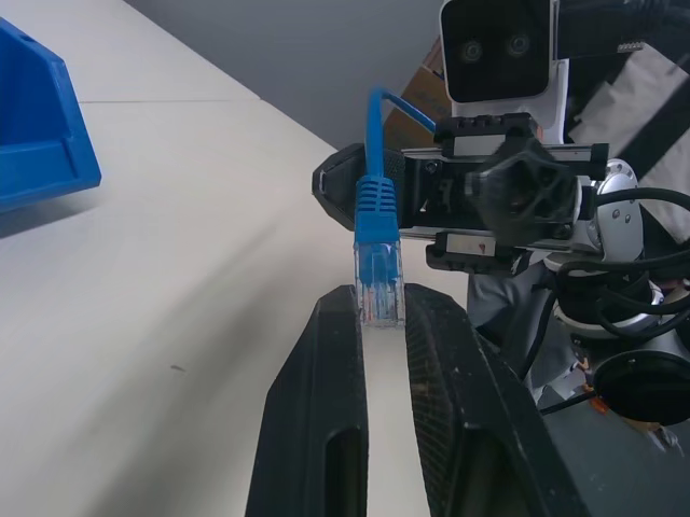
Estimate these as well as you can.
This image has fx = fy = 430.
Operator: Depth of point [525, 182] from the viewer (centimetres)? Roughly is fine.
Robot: 12 cm.
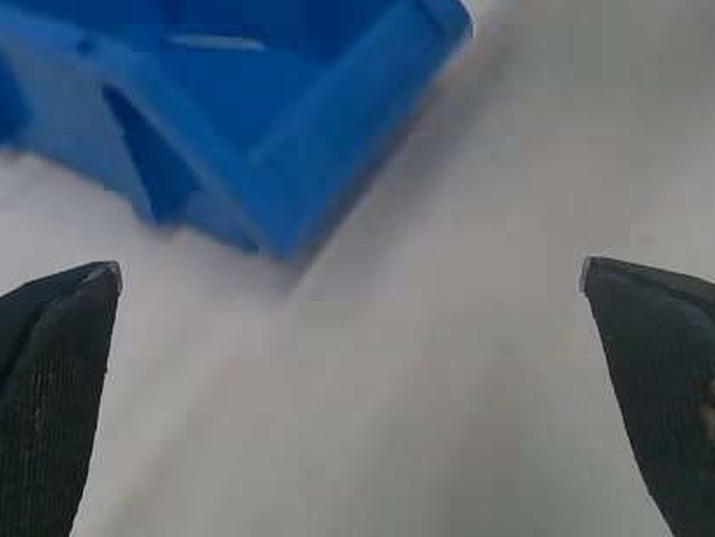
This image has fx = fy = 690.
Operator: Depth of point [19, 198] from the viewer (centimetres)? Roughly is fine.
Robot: 28 cm.
